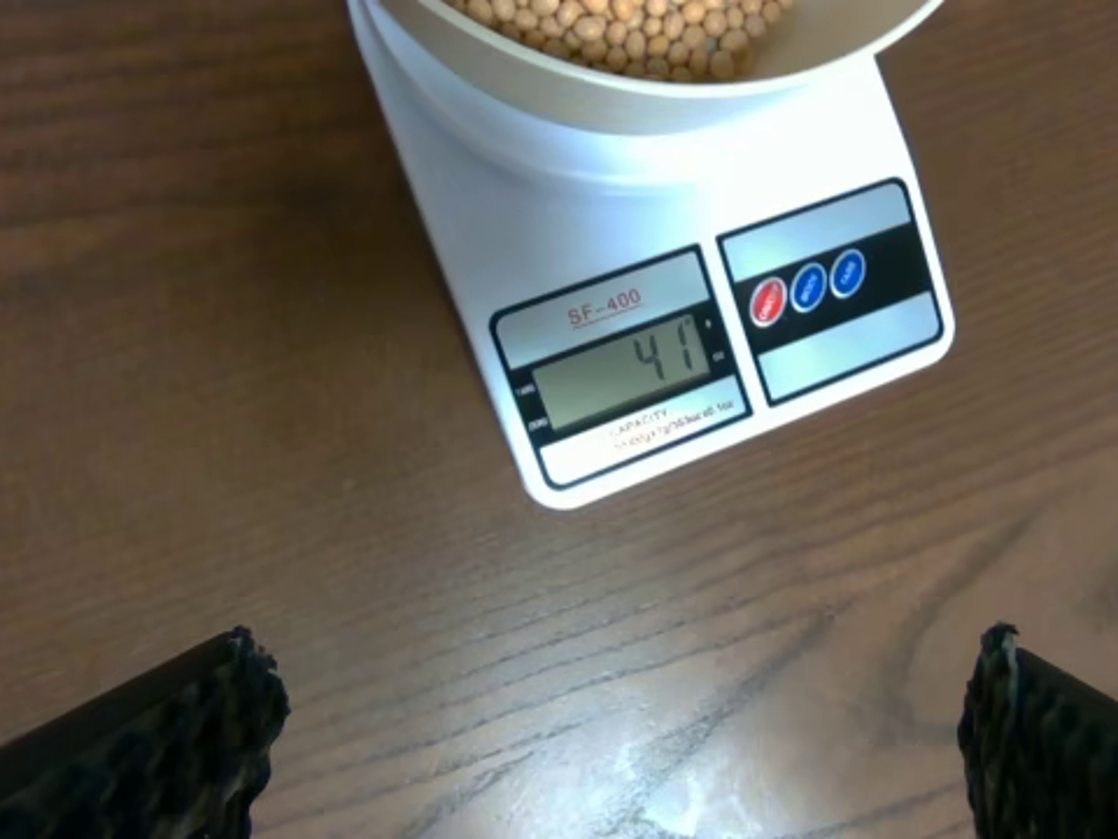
Q1. What is the longest dimension of the display (m)?
A1. 0.050 metres

Q2. The display: how wide (m)?
A2. 0.019 metres

